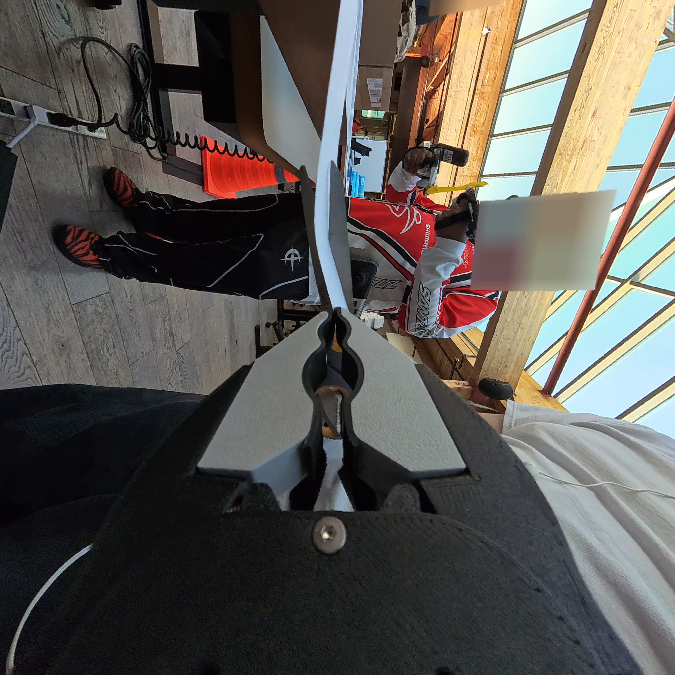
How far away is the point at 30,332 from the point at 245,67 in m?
0.96

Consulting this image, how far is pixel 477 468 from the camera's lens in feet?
0.21

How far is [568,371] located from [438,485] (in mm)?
5594

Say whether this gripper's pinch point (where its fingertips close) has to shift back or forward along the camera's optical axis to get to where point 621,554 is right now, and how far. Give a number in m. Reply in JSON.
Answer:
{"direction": "forward", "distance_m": 0.058}

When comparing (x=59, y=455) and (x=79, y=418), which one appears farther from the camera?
(x=79, y=418)

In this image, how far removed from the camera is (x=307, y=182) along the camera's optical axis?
16.1 centimetres

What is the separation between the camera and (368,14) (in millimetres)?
586

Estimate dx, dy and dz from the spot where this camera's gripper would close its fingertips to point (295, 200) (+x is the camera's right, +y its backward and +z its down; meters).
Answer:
(-0.133, -0.752, -0.422)

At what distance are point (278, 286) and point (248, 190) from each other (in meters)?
1.94

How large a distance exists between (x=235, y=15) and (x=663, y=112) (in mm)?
7331

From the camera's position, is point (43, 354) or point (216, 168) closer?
point (43, 354)

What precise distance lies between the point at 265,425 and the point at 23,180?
1152mm

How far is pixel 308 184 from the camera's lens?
156 mm

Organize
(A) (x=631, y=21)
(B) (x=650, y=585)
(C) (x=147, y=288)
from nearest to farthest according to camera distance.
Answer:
(B) (x=650, y=585) → (C) (x=147, y=288) → (A) (x=631, y=21)

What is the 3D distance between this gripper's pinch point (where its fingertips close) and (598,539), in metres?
0.27

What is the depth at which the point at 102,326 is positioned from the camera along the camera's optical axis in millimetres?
1050

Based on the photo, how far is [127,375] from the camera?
3.919ft

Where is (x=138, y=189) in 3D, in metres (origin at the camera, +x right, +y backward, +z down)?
(-0.762, -1.084, -0.566)

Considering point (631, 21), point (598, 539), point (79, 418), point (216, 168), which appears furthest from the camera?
point (631, 21)

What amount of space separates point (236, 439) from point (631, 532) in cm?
32.7

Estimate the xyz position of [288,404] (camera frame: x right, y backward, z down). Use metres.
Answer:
(-0.014, -0.081, 0.019)

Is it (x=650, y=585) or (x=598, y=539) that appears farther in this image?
(x=598, y=539)

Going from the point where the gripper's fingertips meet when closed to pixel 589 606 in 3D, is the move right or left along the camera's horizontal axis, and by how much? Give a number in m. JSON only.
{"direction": "right", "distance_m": 0.041}

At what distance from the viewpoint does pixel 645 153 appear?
180.24 inches

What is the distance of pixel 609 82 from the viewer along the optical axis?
2.63m

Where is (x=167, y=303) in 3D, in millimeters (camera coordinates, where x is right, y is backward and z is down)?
(-858, -1426, -169)

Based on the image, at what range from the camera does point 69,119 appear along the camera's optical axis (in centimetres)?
79.1
